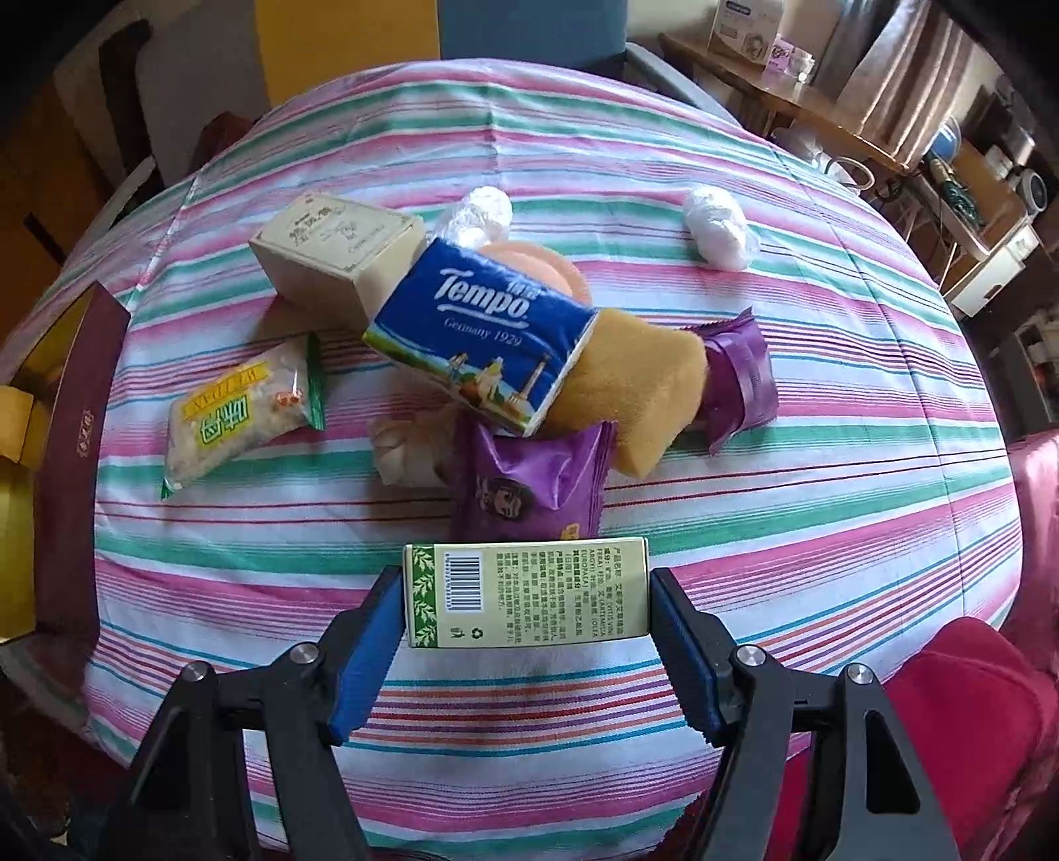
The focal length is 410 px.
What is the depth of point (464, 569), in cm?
10.9
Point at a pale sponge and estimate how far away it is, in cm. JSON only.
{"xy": [637, 375], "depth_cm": 15.4}
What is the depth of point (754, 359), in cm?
16.4
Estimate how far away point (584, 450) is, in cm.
14.2
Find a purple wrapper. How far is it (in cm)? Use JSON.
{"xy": [516, 489], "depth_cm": 13.6}
